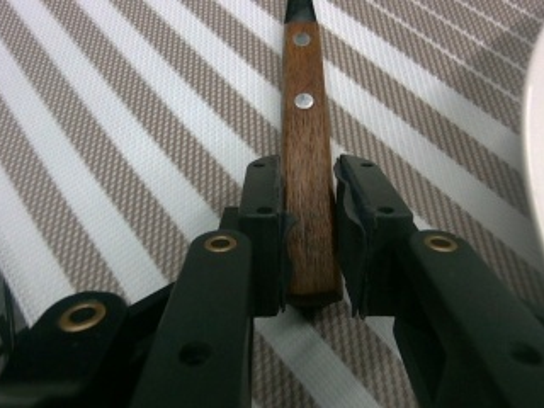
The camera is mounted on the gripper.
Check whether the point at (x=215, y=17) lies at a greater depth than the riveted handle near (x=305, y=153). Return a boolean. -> true
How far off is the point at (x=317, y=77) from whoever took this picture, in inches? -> around 5.0 inches
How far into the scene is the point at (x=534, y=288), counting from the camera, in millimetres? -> around 96 millimetres
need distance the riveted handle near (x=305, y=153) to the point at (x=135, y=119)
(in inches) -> around 2.6 inches
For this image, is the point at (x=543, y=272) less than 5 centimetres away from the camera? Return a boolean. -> false
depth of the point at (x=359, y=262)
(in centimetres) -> around 8.1 centimetres
